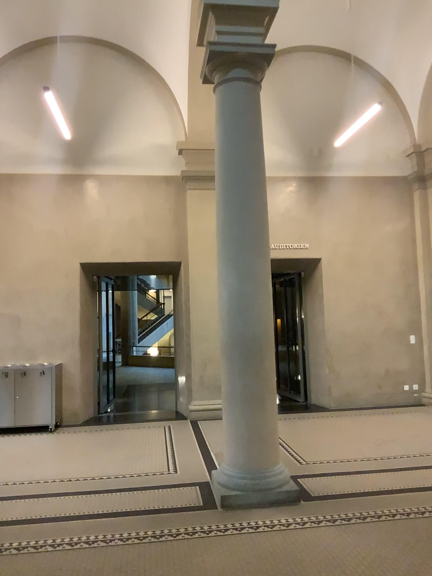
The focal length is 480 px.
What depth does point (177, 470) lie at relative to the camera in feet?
16.4

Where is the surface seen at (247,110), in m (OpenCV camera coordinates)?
(0.32, -1.66, 4.64)

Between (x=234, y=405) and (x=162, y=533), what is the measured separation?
125 centimetres

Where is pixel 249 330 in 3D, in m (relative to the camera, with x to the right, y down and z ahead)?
(0.32, 0.45, 4.38)

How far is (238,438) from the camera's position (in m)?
4.36

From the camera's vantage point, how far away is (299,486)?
448cm

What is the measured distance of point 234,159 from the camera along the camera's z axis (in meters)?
4.57

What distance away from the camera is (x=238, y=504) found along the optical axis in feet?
13.4

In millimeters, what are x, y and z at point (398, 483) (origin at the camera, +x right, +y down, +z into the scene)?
(1708, 1884, 4453)

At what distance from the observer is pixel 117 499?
4.24m

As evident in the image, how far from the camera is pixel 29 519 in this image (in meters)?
3.81

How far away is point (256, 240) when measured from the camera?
4469 millimetres

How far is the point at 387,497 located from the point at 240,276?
7.61 ft

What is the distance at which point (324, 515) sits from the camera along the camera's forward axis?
3.80m
